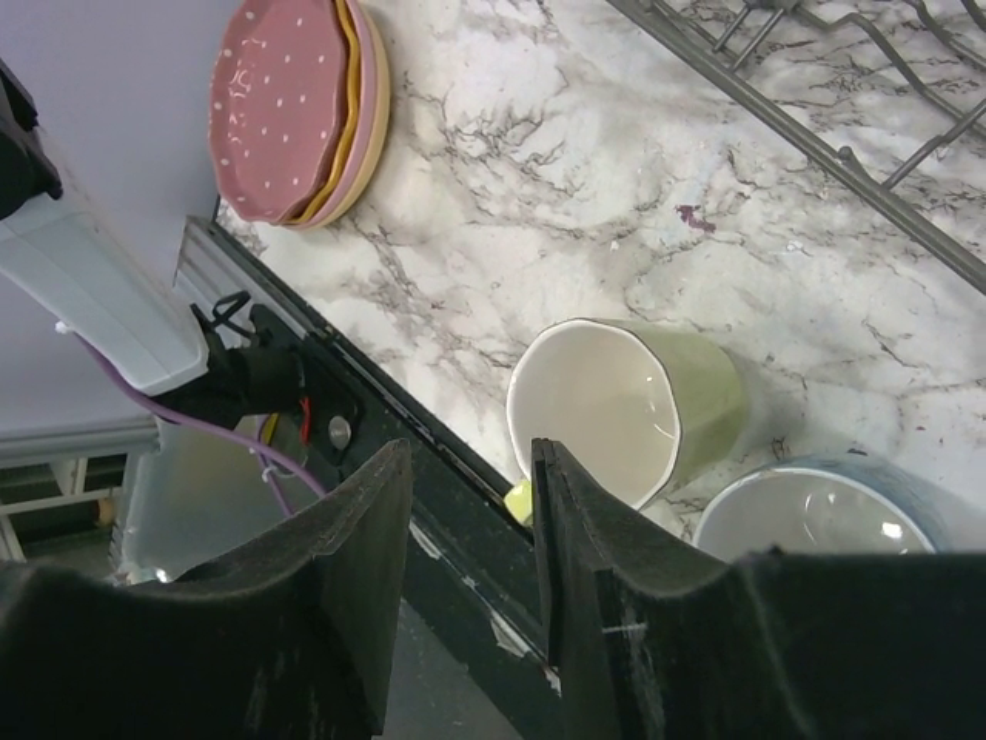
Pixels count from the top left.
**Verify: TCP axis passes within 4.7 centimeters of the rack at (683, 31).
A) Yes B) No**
B

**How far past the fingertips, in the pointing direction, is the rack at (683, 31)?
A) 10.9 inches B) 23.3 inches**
A

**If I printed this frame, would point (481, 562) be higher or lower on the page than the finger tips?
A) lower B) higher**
A

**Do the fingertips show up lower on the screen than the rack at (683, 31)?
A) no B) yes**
B

